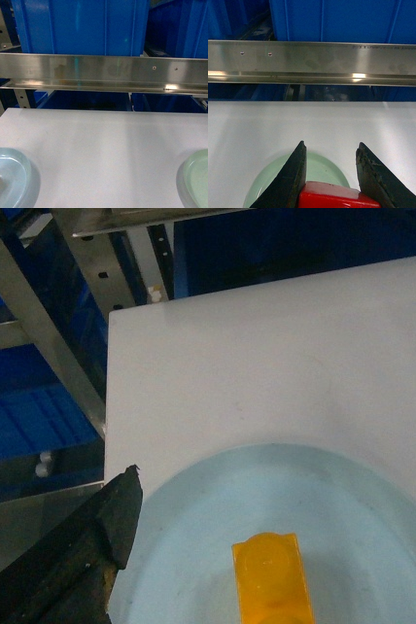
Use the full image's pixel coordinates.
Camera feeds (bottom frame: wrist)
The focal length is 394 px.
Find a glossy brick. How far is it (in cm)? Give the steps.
Location: (273, 575)
Opposite edges: (236, 586), (305, 575)
Size in pixels = √((305 - 236)² + (586 - 575)²) = 70 px
True size ≈ 2.8 cm
Depth = focal length × true size / size in pixels = 394 × 2.8 / 70 = 15.8 cm
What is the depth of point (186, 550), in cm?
21.5
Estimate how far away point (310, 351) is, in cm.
30.9
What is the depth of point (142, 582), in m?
0.21
